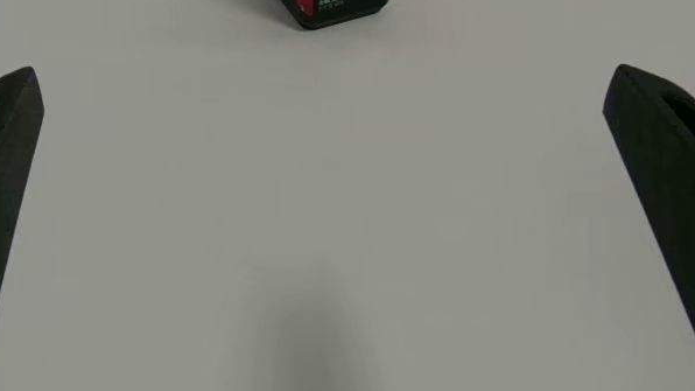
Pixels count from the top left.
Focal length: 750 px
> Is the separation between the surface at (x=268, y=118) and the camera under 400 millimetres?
Yes
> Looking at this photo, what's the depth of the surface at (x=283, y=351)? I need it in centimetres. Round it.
20 centimetres
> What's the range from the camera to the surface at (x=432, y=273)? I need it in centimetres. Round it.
22 centimetres
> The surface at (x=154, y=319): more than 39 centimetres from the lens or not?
No
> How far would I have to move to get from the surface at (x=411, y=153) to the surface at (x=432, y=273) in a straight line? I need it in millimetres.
49 millimetres
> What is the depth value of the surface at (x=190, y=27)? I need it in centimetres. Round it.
29 centimetres
